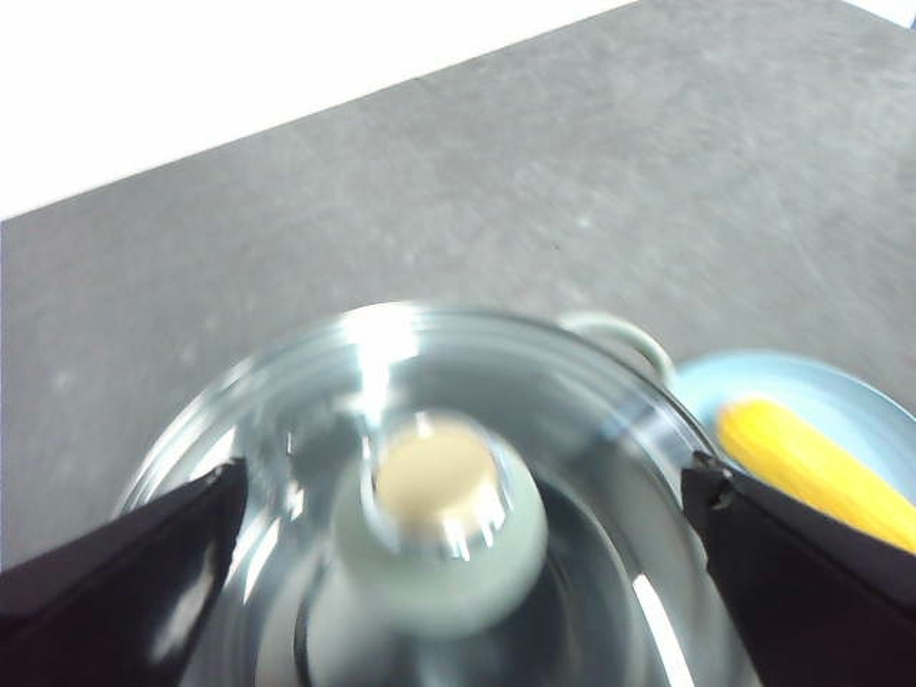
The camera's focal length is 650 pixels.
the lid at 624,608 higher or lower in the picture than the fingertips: lower
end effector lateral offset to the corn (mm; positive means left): -177
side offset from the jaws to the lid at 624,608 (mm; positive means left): -74
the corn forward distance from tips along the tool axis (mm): 234
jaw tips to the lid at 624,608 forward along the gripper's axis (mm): 131
